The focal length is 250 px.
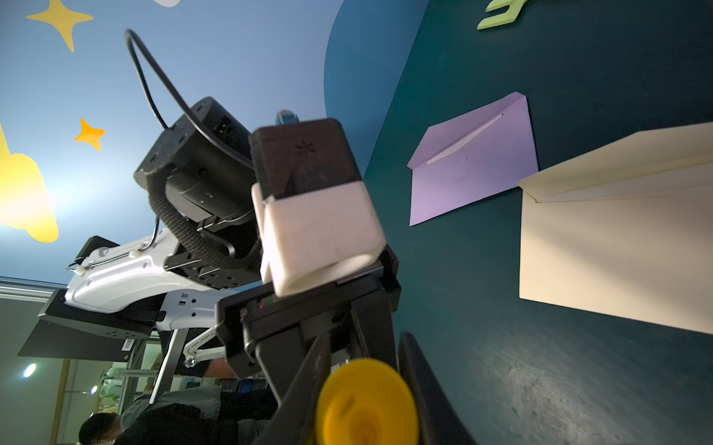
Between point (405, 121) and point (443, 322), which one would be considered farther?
point (405, 121)

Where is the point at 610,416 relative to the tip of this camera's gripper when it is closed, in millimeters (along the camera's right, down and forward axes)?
(181, 92, 89)

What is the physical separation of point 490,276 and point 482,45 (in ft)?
1.15

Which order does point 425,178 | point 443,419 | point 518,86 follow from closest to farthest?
point 443,419 → point 518,86 → point 425,178

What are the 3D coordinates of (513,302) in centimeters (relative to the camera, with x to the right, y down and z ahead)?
(16.5, 9.3, 26.3)

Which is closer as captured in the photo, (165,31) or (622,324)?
(622,324)

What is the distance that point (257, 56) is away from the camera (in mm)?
572

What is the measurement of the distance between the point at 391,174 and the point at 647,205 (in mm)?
413

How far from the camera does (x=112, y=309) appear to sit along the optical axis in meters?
0.32

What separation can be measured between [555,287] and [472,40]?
0.41m

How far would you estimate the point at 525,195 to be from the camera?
28.1cm

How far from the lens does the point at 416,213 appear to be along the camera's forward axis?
45.1 cm

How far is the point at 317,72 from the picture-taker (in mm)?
616

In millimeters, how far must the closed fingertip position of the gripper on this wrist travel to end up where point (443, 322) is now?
282

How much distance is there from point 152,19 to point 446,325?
2.454 feet

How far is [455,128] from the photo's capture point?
383 mm

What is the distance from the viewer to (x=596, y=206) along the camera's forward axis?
221 millimetres

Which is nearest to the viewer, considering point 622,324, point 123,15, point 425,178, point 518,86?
point 622,324

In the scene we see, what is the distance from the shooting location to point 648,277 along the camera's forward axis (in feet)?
0.60

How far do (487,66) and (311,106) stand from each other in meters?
0.40

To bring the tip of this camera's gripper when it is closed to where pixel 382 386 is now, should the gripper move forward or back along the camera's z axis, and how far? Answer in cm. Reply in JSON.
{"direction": "back", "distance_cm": 2.5}

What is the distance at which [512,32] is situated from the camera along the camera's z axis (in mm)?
364

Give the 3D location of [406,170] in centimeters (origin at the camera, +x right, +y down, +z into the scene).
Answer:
(10.3, -7.3, 52.0)

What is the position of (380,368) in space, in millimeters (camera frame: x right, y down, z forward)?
(7, 43, 71)

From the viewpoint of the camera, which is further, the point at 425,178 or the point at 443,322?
the point at 425,178

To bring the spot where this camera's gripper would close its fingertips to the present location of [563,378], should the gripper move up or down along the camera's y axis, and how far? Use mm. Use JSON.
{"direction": "down", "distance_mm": 84}

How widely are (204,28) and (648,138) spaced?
0.71 metres
